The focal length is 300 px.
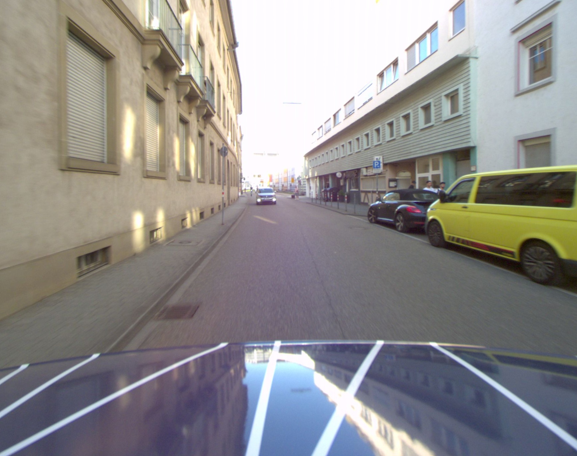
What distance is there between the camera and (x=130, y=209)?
630cm

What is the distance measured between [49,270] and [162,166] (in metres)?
4.69

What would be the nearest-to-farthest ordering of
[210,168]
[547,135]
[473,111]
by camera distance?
[547,135]
[473,111]
[210,168]

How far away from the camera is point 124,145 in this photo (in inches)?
232

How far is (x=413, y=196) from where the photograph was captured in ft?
34.1

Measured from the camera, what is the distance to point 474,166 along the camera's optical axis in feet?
37.7

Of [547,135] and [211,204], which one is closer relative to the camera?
[547,135]

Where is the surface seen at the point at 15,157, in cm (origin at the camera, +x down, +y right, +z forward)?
(-84, -323, 338)

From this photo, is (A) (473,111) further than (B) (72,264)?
Yes

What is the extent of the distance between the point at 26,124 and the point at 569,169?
451 inches

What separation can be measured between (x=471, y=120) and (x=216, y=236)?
1021cm

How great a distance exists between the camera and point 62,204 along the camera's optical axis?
424 centimetres

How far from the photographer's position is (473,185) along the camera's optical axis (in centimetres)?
656

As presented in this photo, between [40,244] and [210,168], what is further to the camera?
[210,168]

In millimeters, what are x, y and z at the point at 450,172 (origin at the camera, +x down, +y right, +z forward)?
(-2419, 6906, 13030)

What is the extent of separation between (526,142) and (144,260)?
11156mm

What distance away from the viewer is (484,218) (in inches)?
242

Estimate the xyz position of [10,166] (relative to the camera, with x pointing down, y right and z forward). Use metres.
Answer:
(-0.72, -3.22, 3.33)

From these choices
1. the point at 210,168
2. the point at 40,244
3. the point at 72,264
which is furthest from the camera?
the point at 210,168

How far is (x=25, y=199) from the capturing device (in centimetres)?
359

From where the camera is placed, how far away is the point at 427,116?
46.5 ft

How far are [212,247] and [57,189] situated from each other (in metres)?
4.39

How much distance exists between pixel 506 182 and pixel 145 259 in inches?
296
